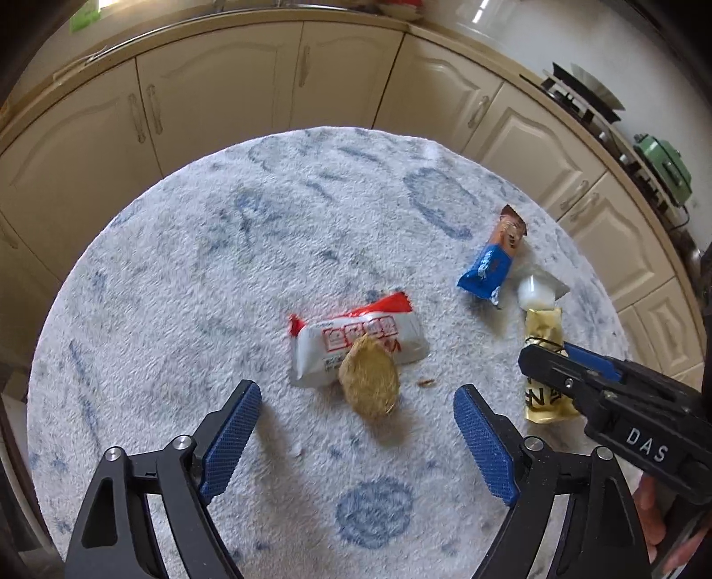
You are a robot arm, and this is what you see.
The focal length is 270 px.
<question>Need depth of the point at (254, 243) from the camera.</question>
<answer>6.5 in</answer>
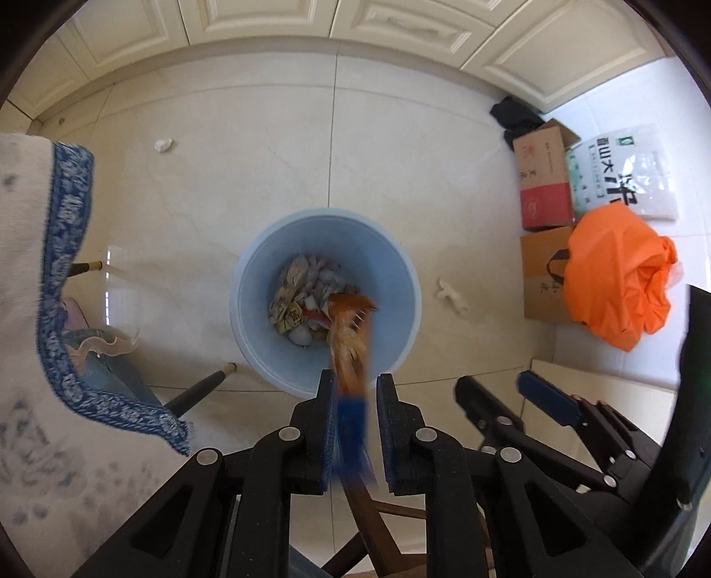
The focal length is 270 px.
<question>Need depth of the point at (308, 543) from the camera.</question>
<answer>24.1 in</answer>
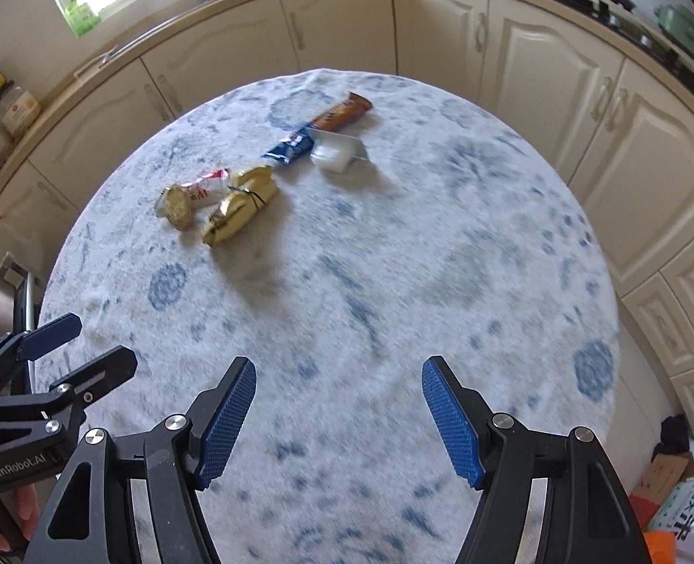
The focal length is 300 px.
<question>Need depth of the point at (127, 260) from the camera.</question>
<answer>8.6 in</answer>
